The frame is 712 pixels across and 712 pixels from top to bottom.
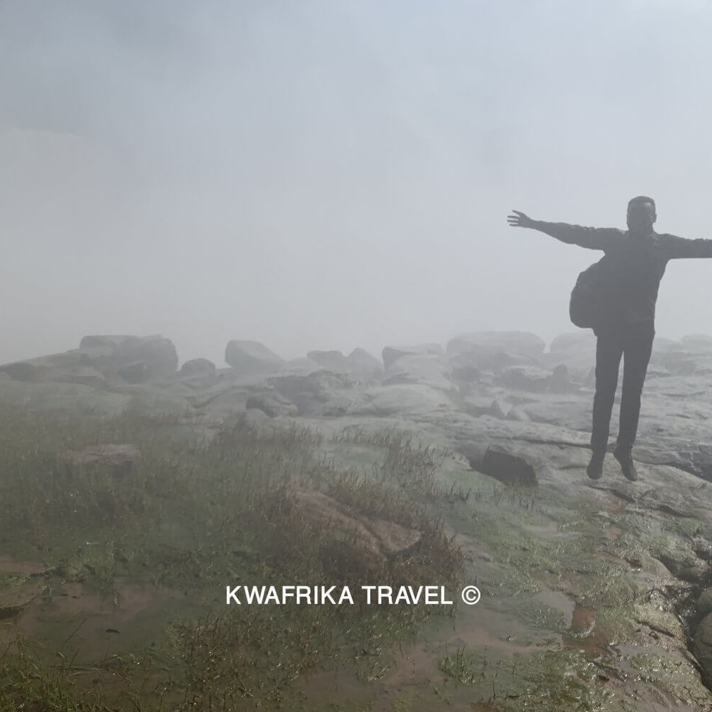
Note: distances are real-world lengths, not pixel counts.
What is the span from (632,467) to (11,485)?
9347 millimetres

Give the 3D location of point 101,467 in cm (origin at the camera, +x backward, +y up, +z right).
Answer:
(-686, -166, -380)

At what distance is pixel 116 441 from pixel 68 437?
47.9 inches

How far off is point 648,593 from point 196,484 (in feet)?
19.5

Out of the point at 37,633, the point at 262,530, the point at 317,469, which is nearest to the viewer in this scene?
the point at 37,633

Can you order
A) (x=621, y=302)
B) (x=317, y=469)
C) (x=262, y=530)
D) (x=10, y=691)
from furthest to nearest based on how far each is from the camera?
(x=317, y=469), (x=621, y=302), (x=262, y=530), (x=10, y=691)

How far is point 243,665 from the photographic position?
3384 millimetres

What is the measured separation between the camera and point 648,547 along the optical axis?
575 centimetres

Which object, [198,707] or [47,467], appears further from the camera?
[47,467]

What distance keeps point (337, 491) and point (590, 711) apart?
3997mm

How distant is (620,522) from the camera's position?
21.4ft

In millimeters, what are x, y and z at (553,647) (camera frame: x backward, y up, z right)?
(-3777, -2398, 1624)

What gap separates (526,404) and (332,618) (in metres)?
15.5

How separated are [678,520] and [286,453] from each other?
21.9 feet

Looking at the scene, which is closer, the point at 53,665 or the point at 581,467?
the point at 53,665

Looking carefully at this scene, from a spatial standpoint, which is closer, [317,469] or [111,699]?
[111,699]

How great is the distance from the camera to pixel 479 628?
411cm

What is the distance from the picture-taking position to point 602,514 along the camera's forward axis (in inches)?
270

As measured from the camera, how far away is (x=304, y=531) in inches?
209

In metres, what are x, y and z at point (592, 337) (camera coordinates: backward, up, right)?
(-41.61, 1.68, 21.47)

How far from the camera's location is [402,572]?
4733 mm

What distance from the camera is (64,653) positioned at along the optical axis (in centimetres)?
337

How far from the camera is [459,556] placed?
5255mm
